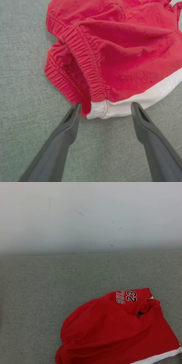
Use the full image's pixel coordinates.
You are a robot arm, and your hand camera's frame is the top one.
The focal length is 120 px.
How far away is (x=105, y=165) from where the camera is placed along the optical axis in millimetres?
115

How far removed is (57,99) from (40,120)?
2.3 cm

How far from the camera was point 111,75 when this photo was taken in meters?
0.129

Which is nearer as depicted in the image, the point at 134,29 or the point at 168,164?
the point at 168,164

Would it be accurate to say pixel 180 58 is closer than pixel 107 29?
No

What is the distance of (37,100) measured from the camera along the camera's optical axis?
11.5 cm

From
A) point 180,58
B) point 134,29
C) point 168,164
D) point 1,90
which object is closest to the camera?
point 168,164

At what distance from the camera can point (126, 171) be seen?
0.117 metres

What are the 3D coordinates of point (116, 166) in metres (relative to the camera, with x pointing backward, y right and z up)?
(-0.117, 0.024, -0.071)

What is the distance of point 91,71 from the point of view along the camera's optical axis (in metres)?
0.109

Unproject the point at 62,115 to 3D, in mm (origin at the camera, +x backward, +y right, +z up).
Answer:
(-117, -26, -23)

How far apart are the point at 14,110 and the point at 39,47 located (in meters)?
0.070

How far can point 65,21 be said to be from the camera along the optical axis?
12.3cm

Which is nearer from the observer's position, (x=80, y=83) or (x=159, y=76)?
(x=80, y=83)

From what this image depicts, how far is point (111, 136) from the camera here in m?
0.126

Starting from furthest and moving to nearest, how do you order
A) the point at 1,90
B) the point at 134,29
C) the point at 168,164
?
the point at 134,29 > the point at 1,90 > the point at 168,164

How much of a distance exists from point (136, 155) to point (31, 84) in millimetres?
125

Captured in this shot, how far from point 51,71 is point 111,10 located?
8.8 cm

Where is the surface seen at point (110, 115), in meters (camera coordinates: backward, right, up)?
(-0.120, 0.019, -0.023)

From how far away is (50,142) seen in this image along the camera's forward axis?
0.229ft

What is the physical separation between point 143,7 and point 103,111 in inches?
7.10

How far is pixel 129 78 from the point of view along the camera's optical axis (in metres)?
0.135

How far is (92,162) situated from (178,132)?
0.399 ft
